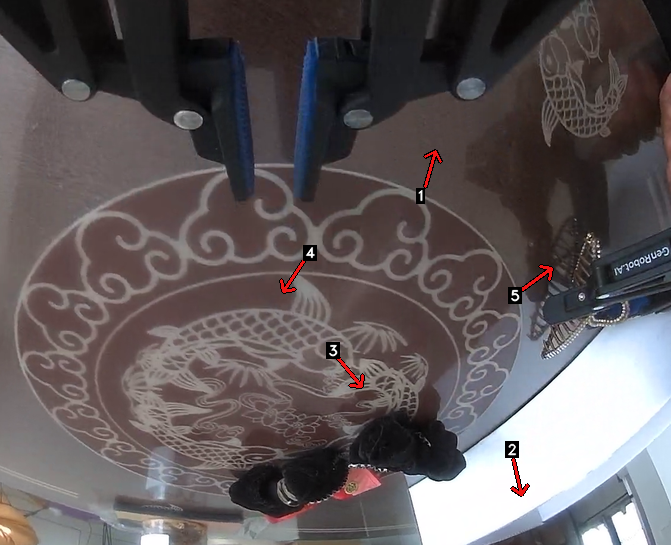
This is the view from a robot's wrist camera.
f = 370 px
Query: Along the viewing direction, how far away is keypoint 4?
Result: 17.8cm
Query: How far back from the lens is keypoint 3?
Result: 23.6cm
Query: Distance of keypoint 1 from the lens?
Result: 15.1cm
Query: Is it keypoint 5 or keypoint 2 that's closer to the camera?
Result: keypoint 5
